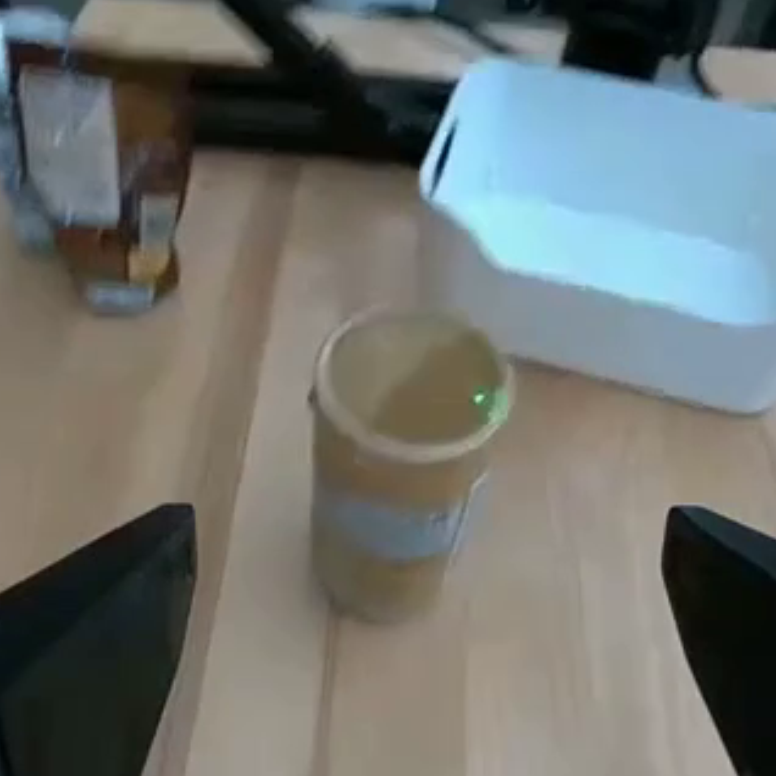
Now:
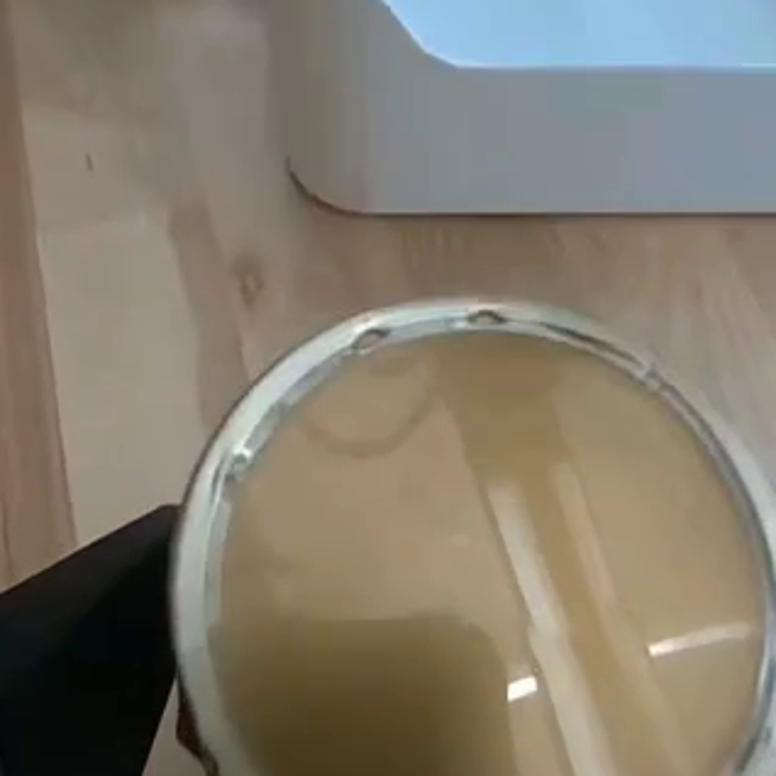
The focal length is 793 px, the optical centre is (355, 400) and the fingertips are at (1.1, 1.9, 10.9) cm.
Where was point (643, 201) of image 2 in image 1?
[606, 371]
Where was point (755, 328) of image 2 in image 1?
[658, 460]
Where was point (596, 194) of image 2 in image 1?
[577, 358]
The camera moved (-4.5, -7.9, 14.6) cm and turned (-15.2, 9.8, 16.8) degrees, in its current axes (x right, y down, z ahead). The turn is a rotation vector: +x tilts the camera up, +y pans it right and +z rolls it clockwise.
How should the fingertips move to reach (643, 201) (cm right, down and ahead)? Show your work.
Match in image 1: (606, 371)
Lens distortion: small
Without the rotation = (606, 371) rotated by (15.2, -9.8, -16.8) degrees = (424, 106)
Shift in x = 424 - 643 = -219 px
Pixels from centre = 424 - 355 = 69 px
Depth = (focal length × move right - pixels from centre × move ahead) / shift = (793 × (-4.5) - 69 × 14.6) / (-219) = (-3568.5 - 1007.4) / (-219) = -4575.9 / (-219) = 20.9 cm
Right of the camera = (x - centre x) × depth / focal length = (643 - 355) × 20.9 / 793 = 7.6 cm
Down from the camera = (y - centre y) × depth / focal length = (201 - 400) × 20.9 / 793 = -5.2 cm
Offset = (right, down, depth) - fingertips = (7.6, -5.2, 20.9) - (1.1, 1.9, 10.9) = (6.5, -7.1, 10.0) cm
Between the fingers? no
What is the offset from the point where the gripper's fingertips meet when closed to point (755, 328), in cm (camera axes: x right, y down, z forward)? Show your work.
Match in image 1: (658, 460)
Lens distortion: small
Without the rotation = (658, 460) rotated by (15.2, -9.8, -16.8) degrees = (492, 183)
Shift in x = 492 - 755 = -263 px
Pixels from centre = 492 - 355 = 137 px
Depth = (focal length × move right - pixels from centre × move ahead) / shift = (793 × (-4.5) - 137 × 14.6) / (-263) = (-3568.5 - 2000.2) / (-263) = -5568.7 / (-263) = 21.2 cm
Right of the camera = (x - centre x) × depth / focal length = (755 - 355) × 21.2 / 793 = 10.7 cm
Down from the camera = (y - centre y) × depth / focal length = (328 - 400) × 21.2 / 793 = -1.9 cm
Offset = (right, down, depth) - fingertips = (10.7, -1.9, 21.2) - (1.1, 1.9, 10.9) = (9.6, -3.8, 10.3) cm
Between the fingers? no
